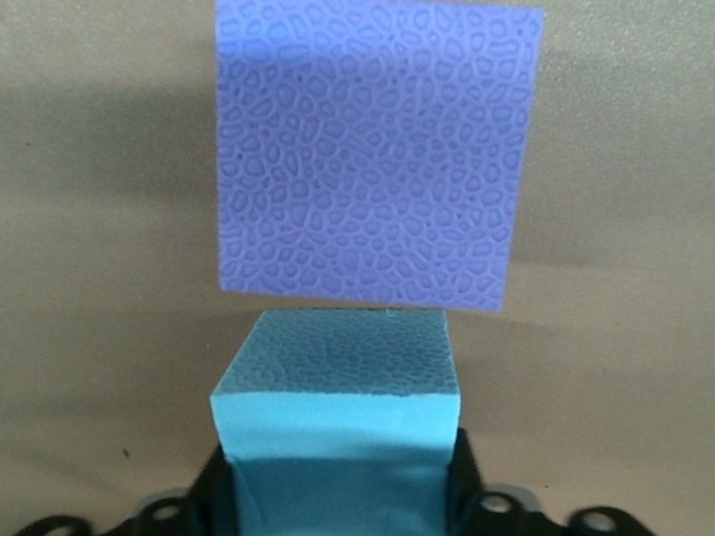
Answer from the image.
The purple block seen at <378, 153> lies at roughly sixteen centimetres from the camera.
The blue block seen at <338, 398> lies at roughly thirteen centimetres from the camera.
The spot at <25, 51> lies at roughly sixteen centimetres from the camera.
The spot at <351, 298> lies at roughly eighteen centimetres from the camera.
The spot at <46, 85> lies at roughly sixteen centimetres from the camera.
